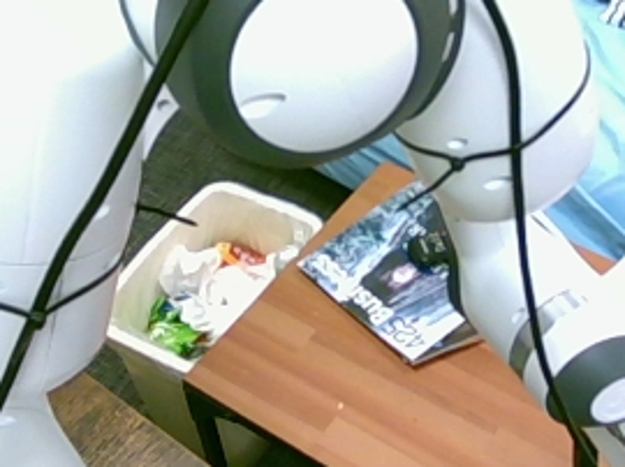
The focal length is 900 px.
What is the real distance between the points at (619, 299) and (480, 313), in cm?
10.9
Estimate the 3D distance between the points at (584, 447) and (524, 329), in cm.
26.7
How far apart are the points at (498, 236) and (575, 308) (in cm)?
8.0
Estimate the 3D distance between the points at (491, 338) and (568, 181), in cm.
23.1
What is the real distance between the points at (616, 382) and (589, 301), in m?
0.058
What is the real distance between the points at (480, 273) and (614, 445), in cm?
22.2
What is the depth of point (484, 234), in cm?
66.0
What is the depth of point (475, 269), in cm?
68.5
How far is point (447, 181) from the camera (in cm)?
47.4
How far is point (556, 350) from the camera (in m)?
0.620
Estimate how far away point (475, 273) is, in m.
0.687
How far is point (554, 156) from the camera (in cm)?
45.9
